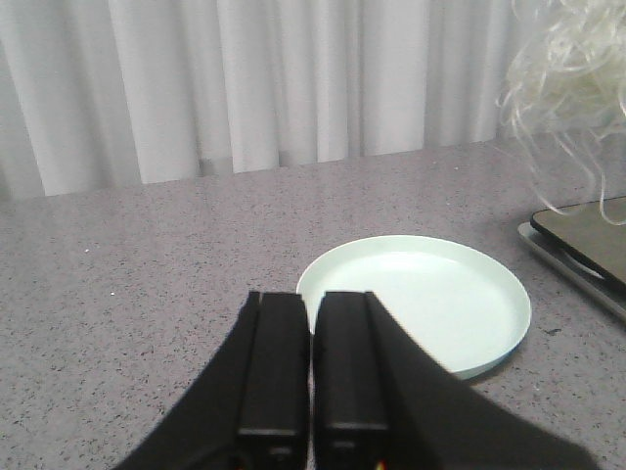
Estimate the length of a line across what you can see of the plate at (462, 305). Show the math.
True size ≈ 18.2 cm
Edges: (311, 264), (525, 331)
Size in pixels = sqrt((525 - 311)^2 + (331 - 264)^2) = 224 px
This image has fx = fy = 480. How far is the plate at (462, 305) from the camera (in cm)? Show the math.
Distance = focal length * true size / size in pixels = 480 * 18.2 / 224 = 39.0 cm
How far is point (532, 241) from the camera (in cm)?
44.7
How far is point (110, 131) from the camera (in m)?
0.701
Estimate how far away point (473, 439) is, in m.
0.063
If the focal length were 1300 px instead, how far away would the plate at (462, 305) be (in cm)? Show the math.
Distance = focal length * true size / size in pixels = 1300 * 18.2 / 224 = 105.6 cm
